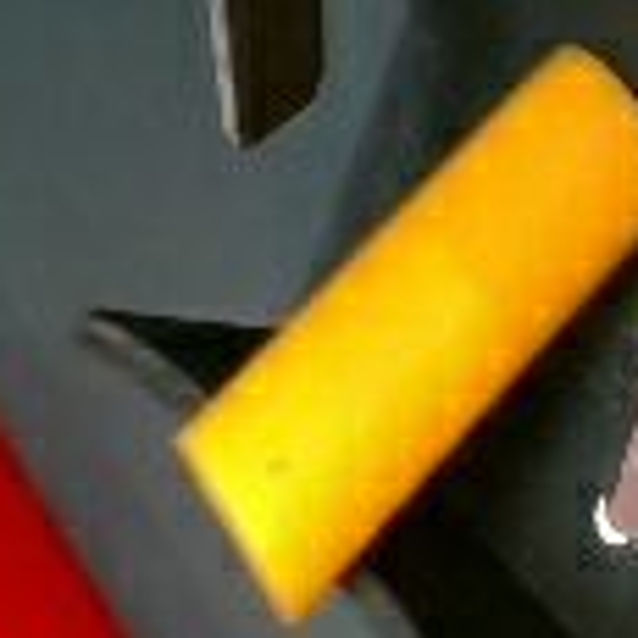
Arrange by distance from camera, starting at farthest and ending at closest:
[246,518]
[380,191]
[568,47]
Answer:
[380,191], [568,47], [246,518]

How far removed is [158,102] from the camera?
0.935ft

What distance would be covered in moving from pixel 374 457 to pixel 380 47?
110 mm

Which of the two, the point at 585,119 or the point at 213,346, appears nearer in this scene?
the point at 585,119

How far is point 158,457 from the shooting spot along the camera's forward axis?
27.8 cm

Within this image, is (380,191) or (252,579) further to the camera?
(252,579)

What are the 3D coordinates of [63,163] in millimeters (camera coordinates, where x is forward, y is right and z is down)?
(310, -87, -39)

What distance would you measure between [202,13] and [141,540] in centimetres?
12.5

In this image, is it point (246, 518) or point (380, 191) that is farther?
point (380, 191)

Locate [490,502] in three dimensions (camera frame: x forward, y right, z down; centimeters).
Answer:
(20.4, 4.1, 3.3)

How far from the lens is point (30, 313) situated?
1.044 ft

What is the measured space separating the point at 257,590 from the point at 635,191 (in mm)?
140

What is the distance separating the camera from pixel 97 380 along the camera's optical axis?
0.297 meters

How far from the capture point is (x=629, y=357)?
0.187 m

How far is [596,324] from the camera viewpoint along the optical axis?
192 mm

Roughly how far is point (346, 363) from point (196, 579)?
130 millimetres

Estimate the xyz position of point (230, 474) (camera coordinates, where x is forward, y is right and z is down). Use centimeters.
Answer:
(15.4, -1.5, 2.1)

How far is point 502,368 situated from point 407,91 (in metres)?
0.079

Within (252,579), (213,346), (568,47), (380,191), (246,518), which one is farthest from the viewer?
(252,579)

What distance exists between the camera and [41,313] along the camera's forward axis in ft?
1.033

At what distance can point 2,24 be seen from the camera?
332 millimetres

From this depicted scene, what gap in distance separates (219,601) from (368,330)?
0.127 meters

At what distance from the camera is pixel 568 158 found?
167mm
